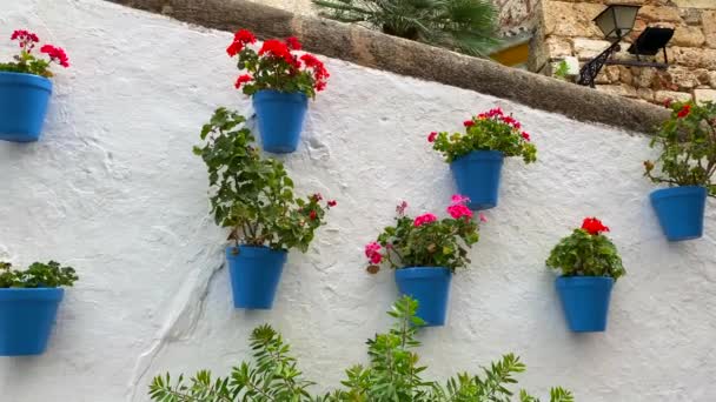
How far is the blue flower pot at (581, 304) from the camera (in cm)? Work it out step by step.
Opposite edges: (554, 283), (614, 283)
Actual size ≈ 19.8 cm
Apparent size = 614 - 554 = 60 px
Focal length ≈ 670 px
Depth = focal length * actual size / apparent size = 670 * 19.8 / 60 = 221.1 cm
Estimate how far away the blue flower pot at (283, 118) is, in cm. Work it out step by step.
Opposite edges: (278, 91), (278, 154)
Actual size ≈ 19.2 cm
Apparent size = 154 - 91 = 63 px
Depth = focal length * actual size / apparent size = 670 * 19.2 / 63 = 204.2 cm
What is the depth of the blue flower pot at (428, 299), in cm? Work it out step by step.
Opposite edges: (426, 266), (426, 325)
Actual size ≈ 18.0 cm
Apparent size = 325 - 266 = 59 px
Depth = focal length * actual size / apparent size = 670 * 18.0 / 59 = 204.4 cm
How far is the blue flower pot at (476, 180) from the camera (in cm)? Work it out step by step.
Opposite edges: (476, 150), (476, 210)
Actual size ≈ 19.9 cm
Apparent size = 210 - 150 = 60 px
Depth = focal length * actual size / apparent size = 670 * 19.9 / 60 = 222.2 cm
